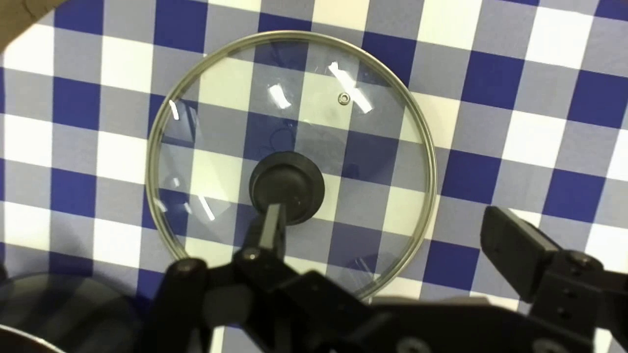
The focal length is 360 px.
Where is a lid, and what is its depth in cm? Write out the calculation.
Pixel: (291, 91)
Edge pixels: (153, 126), (435, 185)
Apparent size = sqrt((435 - 153)^2 + (185 - 126)^2) = 288 px
Physical size ≈ 24.3 cm
Depth = focal length * physical size / apparent size = 360 * 24.3 / 288 = 30.4 cm
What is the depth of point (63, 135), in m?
0.321
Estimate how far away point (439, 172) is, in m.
0.302
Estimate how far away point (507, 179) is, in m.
0.299
